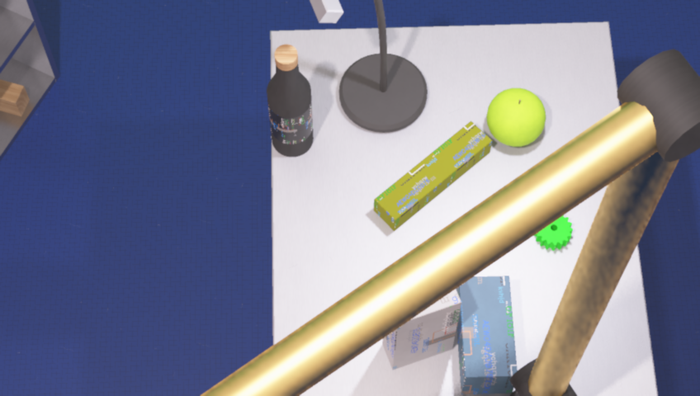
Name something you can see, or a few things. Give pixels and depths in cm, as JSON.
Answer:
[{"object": "box", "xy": [432, 176], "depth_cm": 195.0}]

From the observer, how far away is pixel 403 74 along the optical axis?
2.04m

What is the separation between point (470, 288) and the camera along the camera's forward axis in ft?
6.04

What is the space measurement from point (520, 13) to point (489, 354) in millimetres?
1323

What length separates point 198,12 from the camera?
2973 millimetres

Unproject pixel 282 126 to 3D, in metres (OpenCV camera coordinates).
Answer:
(-0.092, -0.098, 1.926)

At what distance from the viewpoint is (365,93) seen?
203.0 centimetres

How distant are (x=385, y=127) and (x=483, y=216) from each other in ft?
3.00

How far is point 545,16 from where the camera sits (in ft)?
9.74

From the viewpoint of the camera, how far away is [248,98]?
2.88m

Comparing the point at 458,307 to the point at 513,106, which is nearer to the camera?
the point at 458,307

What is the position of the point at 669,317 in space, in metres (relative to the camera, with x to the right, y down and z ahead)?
(0.607, 0.227, 2.675)

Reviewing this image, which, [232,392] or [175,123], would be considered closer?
[232,392]

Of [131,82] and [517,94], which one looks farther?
[131,82]

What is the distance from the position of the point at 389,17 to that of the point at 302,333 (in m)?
1.91

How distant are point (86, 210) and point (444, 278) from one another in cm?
177.0

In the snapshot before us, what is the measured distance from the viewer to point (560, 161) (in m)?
1.10

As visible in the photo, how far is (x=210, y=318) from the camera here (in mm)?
2674
